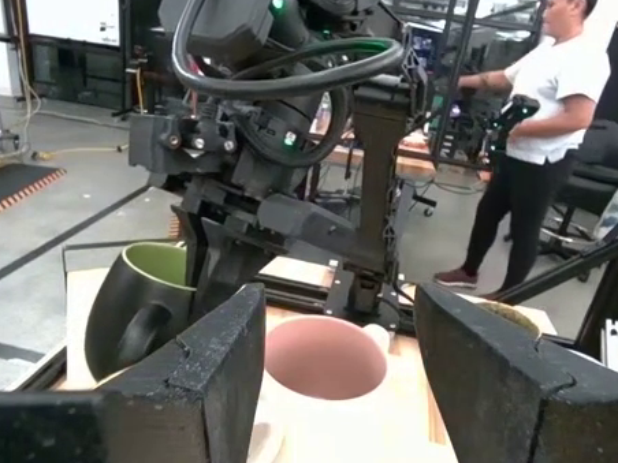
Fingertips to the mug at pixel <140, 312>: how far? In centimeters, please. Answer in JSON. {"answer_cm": 24.1}
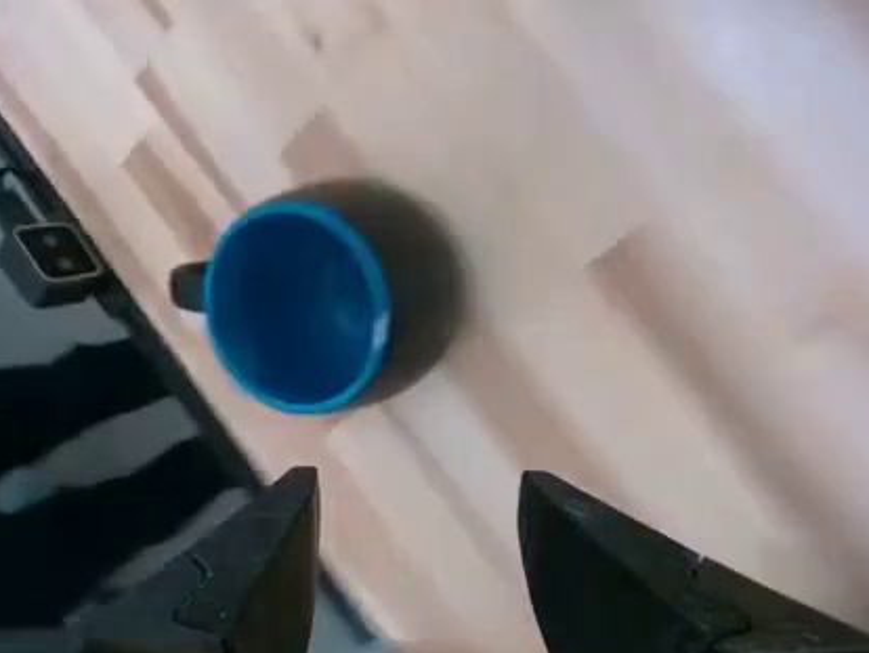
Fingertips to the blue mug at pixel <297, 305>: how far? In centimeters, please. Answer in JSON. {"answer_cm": 24.5}
